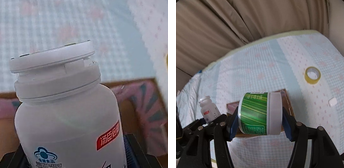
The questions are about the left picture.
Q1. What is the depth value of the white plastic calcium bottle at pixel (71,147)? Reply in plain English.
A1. The white plastic calcium bottle at pixel (71,147) appears at a camera distance of 6.9 centimetres.

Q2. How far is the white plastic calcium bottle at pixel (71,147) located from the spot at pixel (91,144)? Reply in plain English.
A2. In the real scene, the white plastic calcium bottle at pixel (71,147) and the spot at pixel (91,144) are separated by 0.8 centimetres, point to point.

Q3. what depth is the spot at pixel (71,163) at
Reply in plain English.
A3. The camera sees the spot at pixel (71,163) at a depth of 7.1 centimetres.

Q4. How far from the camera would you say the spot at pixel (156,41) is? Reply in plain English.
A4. In camera coordinates, the spot at pixel (156,41) has a depth of 50.3 centimetres.

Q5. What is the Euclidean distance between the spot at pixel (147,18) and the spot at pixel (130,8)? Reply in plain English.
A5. In the real scene, the spot at pixel (147,18) and the spot at pixel (130,8) are separated by 5.7 centimetres, point to point.

